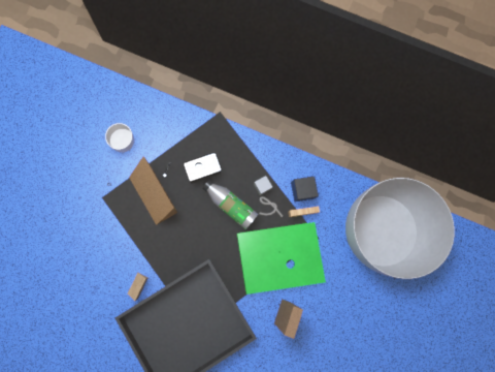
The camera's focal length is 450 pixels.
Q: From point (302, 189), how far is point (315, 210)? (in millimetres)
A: 63
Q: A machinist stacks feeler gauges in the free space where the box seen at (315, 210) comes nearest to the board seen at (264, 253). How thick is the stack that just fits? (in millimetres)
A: 22
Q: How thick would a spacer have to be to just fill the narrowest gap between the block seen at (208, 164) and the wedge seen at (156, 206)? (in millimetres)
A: 67
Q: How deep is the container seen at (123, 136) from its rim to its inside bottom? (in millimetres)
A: 40
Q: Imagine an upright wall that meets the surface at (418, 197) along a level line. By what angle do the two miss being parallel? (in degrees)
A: 10
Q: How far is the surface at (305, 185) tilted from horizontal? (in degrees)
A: 0
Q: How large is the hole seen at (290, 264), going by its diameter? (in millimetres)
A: 22
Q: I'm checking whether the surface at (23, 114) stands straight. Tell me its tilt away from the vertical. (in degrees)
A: 90
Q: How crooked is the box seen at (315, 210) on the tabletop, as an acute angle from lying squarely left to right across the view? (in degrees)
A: 9
